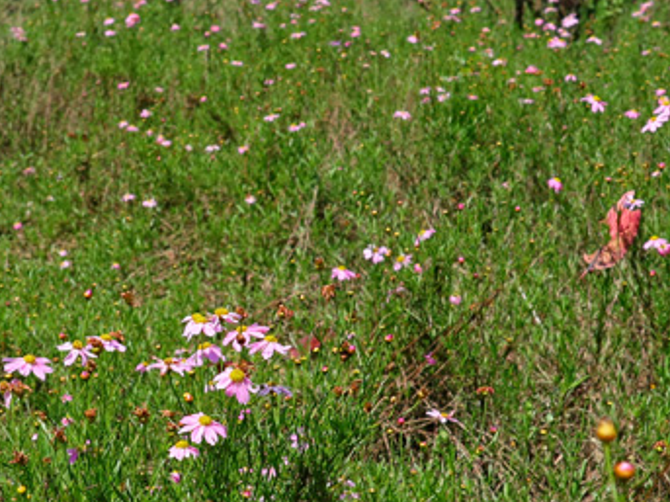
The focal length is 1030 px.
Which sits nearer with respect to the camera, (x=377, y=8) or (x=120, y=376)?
(x=120, y=376)

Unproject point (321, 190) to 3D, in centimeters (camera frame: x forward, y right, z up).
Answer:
(419, -6, 24)

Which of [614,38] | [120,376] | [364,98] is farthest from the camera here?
[614,38]

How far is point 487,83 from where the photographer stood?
4.89 metres

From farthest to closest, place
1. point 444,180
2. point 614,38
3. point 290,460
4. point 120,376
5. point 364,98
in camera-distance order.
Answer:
point 614,38, point 364,98, point 444,180, point 120,376, point 290,460

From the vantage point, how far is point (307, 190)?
4183 millimetres

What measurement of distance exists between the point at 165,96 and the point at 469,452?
300 cm

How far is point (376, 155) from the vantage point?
4332 mm

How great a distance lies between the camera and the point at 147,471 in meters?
2.26

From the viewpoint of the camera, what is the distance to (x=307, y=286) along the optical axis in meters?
3.69

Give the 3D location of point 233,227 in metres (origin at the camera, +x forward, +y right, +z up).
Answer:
(4.03, -0.39, 0.09)

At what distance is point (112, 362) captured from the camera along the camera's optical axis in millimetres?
2414

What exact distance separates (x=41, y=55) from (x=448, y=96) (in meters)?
2.29

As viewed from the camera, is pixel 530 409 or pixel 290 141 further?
pixel 290 141

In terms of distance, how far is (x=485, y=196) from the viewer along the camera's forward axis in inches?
171

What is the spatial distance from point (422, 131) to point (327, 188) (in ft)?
2.38

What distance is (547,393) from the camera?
3206 mm

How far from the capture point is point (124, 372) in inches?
105

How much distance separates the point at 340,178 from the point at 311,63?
64.9 inches

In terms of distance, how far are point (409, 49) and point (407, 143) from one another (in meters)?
1.53

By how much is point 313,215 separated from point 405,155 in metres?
0.62

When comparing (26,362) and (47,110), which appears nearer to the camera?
(26,362)

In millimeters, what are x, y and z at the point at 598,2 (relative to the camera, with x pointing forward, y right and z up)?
(7014, 1549, 1509)
